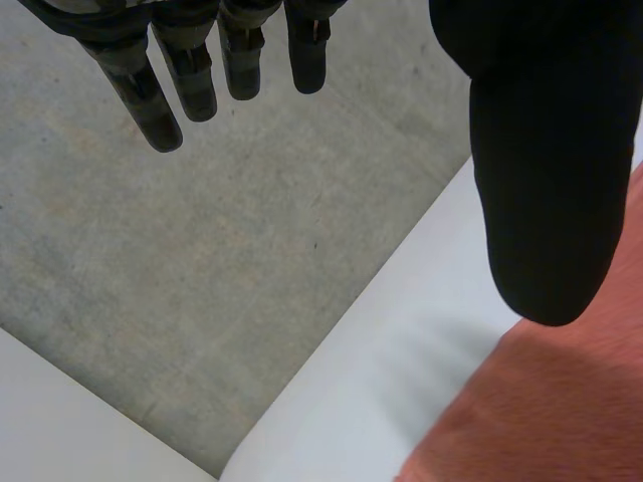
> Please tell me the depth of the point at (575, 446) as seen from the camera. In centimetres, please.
Around 18.1 cm.
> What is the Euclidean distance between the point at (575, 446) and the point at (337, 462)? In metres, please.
~0.210 m
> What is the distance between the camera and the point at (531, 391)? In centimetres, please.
I'd say 22.1 cm.
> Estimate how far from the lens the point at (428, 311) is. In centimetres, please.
Close to 38.5 cm.
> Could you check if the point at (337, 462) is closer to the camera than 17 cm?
No.
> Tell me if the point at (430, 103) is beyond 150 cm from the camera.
No.
